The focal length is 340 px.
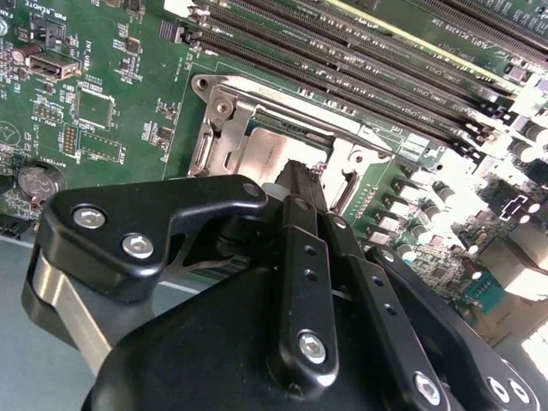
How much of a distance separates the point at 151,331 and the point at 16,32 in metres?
0.154

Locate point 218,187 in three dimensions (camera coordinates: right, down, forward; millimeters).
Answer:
(-17, -5, 105)

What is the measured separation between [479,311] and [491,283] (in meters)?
0.022

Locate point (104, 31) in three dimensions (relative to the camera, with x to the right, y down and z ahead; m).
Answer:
(-0.072, -0.074, 0.143)

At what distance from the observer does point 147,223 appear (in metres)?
0.079

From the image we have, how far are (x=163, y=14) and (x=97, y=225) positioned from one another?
0.108 meters

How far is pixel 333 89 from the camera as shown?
0.496ft

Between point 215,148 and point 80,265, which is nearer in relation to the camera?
point 80,265

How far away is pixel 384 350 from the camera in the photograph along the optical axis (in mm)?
72

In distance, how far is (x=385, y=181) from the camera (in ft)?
0.591

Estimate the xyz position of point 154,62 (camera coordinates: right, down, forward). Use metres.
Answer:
(-0.053, -0.063, 0.150)

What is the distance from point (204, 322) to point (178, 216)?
0.099 ft

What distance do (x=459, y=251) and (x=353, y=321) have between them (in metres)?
0.151

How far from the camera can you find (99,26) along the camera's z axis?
142mm

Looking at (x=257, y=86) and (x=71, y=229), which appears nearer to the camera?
(x=71, y=229)

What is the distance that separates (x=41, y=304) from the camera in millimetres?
76

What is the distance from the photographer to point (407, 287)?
0.346ft

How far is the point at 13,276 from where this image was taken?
0.176 m

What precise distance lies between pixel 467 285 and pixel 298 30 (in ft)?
0.618

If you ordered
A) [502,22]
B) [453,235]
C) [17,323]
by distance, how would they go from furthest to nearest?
[453,235], [17,323], [502,22]

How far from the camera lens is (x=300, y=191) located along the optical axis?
13.4 centimetres

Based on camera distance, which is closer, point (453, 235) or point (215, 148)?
point (215, 148)

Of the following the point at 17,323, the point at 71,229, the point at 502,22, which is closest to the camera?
the point at 71,229
